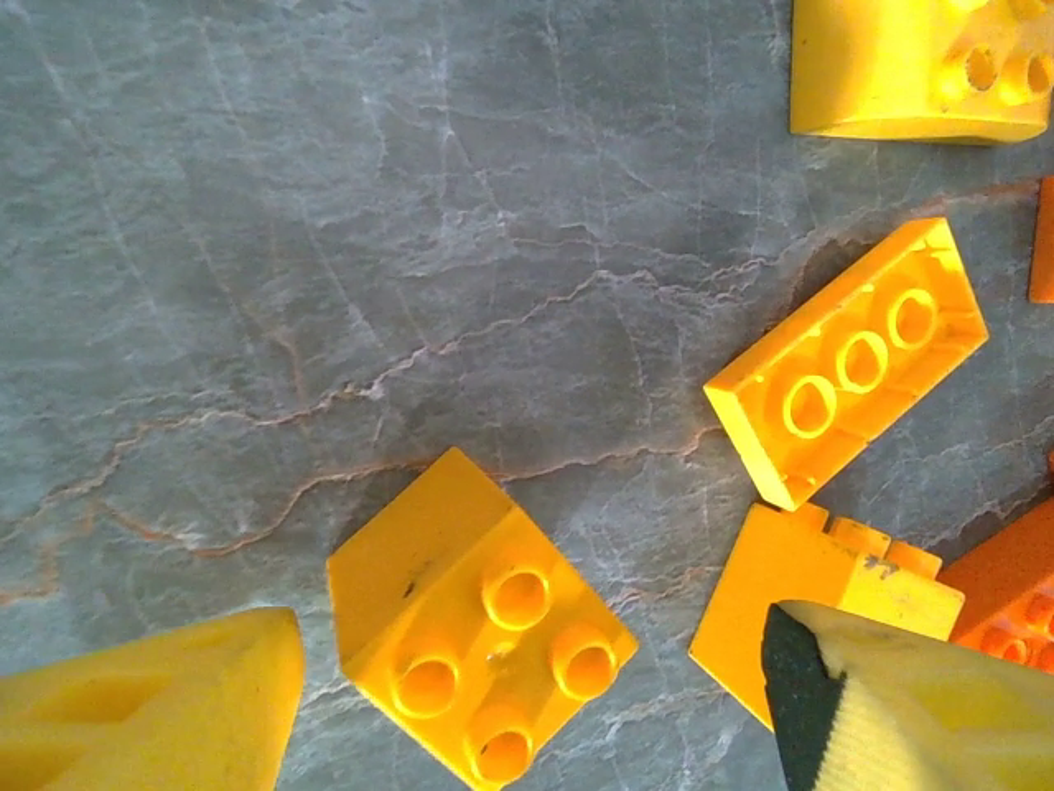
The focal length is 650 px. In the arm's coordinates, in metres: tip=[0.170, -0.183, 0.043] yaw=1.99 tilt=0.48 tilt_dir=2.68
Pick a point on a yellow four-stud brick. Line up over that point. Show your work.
Yellow four-stud brick: pixel (478, 658)
Spot straight below the gripper: (527, 636)
Offset right in the image ≈ -0.009 m
Offset up in the image ≈ 0.002 m
Image right, in the arm's axes = (cos(yaw), sin(yaw)) = (cos(1.99), sin(1.99)) = (-0.407, 0.913)
Image up, in the arm's axes = (-sin(yaw), cos(yaw)) = (-0.913, -0.407)
Move = offset right × image right + offset up × image up = -0.009 × (-0.407, 0.913) + 0.002 × (-0.913, -0.407) = (0.002, -0.009) m
Target = tip + move = (0.170, -0.183) + (0.002, -0.009) = (0.172, -0.192) m
Distance to move = √(0.002² + (-0.009)²) = 0.009 m
Lined up to begin with (within 0.02 m)? 0.009 < 0.02, so yes
